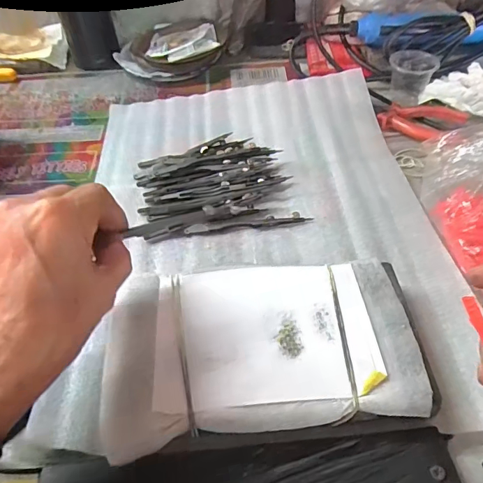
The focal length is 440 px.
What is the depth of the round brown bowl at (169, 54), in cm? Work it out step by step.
Endpoints: (113, 58), (225, 43)
Actual size ≈ 15.0 cm
Size in pixels = √((225 - 113)² + (58 - 43)²) = 113 px
Depth = focal length × actual size / size in pixels = 440 × 15.0 / 113 = 58.4 cm
